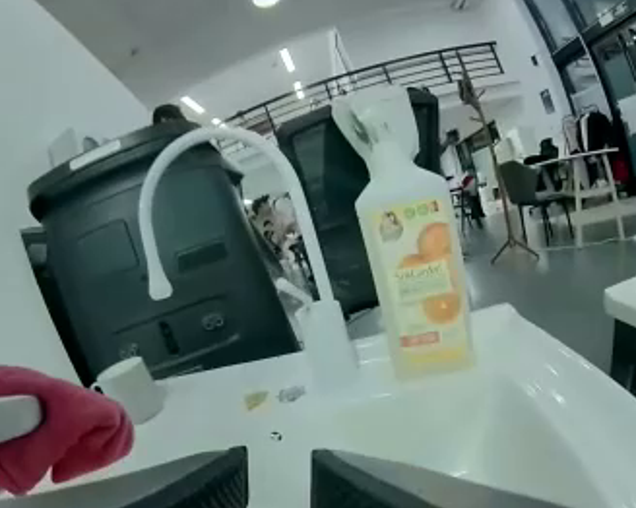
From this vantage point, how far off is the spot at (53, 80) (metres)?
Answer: 1.659
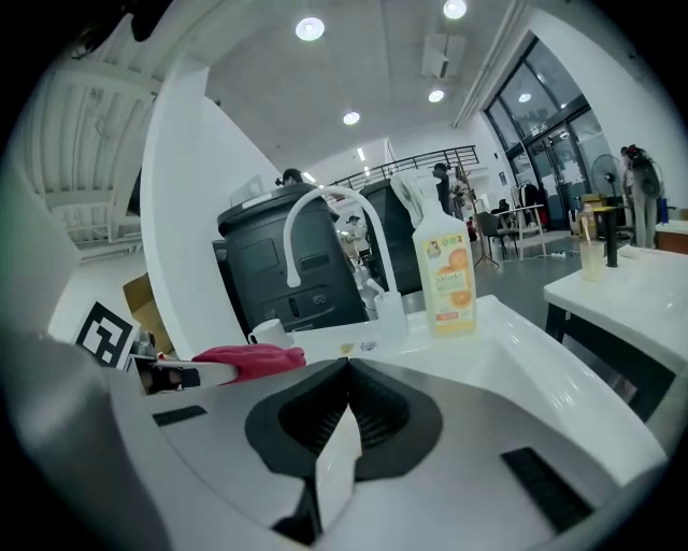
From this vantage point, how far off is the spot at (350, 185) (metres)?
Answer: 5.225
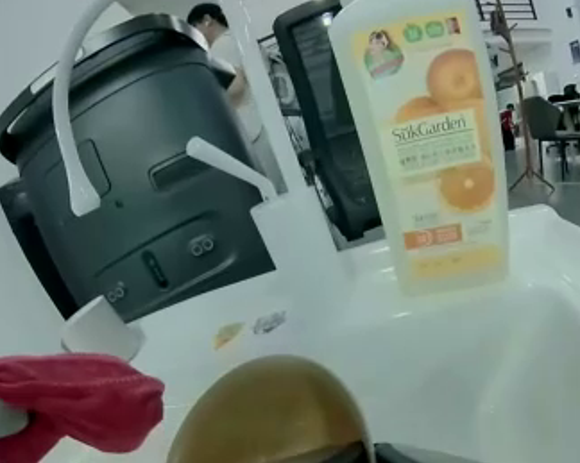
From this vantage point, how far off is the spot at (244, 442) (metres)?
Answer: 0.114
